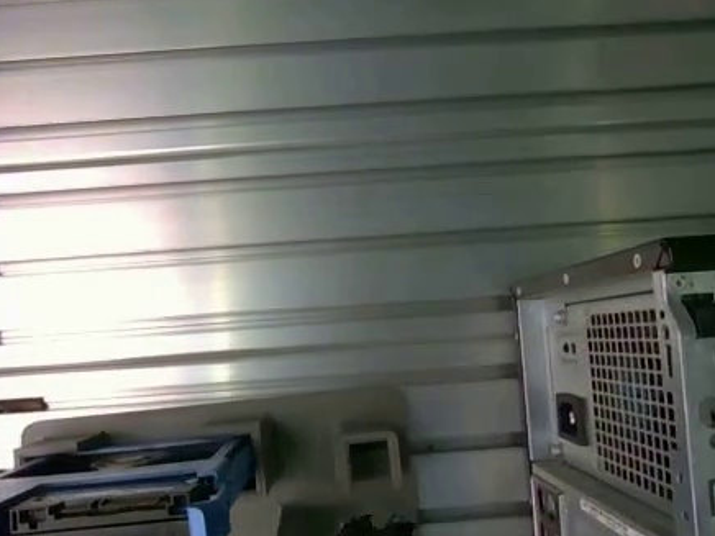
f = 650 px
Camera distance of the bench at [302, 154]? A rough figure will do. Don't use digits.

thirty-eight centimetres

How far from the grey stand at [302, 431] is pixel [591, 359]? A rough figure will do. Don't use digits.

sixteen centimetres

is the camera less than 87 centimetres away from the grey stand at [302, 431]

yes

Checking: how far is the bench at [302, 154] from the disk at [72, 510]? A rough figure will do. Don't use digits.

twenty-four centimetres

